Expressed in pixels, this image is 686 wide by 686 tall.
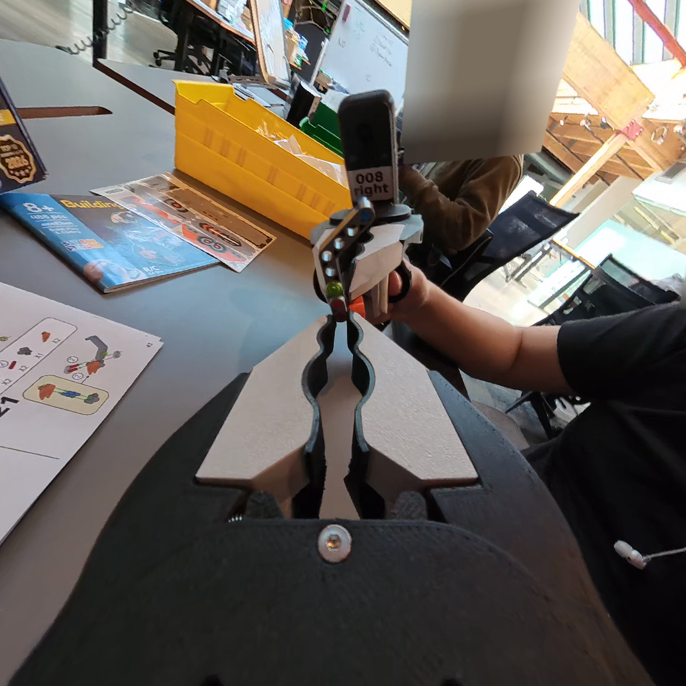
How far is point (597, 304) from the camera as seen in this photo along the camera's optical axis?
1.50 metres

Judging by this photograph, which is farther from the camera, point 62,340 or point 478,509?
point 62,340

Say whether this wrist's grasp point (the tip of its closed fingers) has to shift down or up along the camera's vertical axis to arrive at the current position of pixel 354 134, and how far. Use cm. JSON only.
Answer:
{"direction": "up", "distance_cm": 15.4}

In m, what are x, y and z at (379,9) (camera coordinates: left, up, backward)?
(-0.625, 5.686, -4.911)

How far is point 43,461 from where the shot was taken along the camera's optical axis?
0.466ft

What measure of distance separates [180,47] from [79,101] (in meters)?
4.21

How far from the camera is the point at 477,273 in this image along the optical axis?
3.742 ft

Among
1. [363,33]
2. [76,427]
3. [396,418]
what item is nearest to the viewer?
[396,418]

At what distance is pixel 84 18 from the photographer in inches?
124.74

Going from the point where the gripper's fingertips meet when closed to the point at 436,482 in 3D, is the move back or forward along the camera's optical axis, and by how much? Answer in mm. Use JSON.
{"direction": "back", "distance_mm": 89}

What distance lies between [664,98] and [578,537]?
723.1cm

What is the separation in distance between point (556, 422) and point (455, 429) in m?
2.37

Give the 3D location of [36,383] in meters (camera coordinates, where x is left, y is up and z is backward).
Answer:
(0.175, -0.023, -0.165)

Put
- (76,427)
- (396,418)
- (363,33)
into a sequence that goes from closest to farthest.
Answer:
(396,418), (76,427), (363,33)

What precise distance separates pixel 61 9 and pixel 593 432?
214.55 inches

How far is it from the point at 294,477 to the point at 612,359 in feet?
1.39

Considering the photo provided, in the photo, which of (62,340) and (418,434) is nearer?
(418,434)

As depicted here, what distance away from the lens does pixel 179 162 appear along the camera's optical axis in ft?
1.36

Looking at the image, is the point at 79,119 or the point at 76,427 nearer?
the point at 76,427

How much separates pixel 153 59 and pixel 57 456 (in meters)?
5.21

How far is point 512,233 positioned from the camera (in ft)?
3.88

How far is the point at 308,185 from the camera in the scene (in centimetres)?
42.2

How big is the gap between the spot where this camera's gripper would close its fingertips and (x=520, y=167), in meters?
1.20

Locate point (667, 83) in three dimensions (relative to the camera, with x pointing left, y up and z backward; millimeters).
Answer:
(-4860, 3887, -4304)

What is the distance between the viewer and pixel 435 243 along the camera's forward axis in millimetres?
1033

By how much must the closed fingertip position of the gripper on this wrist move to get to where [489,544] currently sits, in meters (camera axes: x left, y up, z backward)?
(-0.026, -0.049, 0.103)

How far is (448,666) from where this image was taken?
38 millimetres
